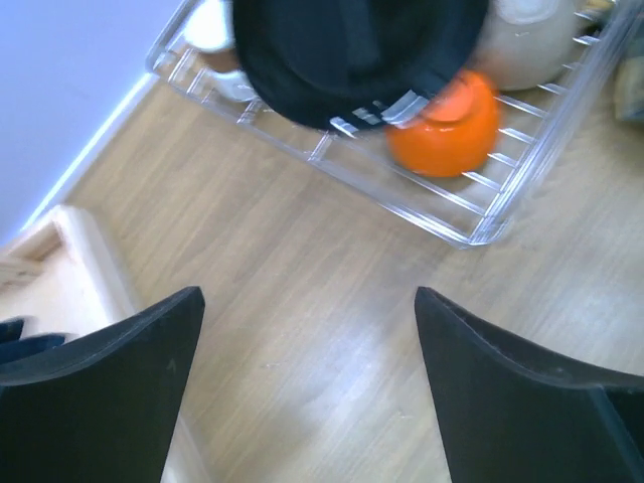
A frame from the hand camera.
Tell me which of point (365, 371) and point (290, 52) sits nearer to the lens.
point (290, 52)
hey which is further back, point (255, 15) or point (210, 451)
point (210, 451)
From the camera, how far is point (132, 198)?
about 52.7 cm
Point (136, 37) — depth?
about 53.2 cm
In three-dimensional space, how far apart are point (210, 451) and point (136, 37)?
about 53.7 cm
In this picture, how far from the camera is point (212, 464)?
about 42.7 cm
How far is point (212, 464) away from point (365, 371)?
about 19.8 cm
How far is point (255, 15) away from point (290, 52)?
about 2.8 cm
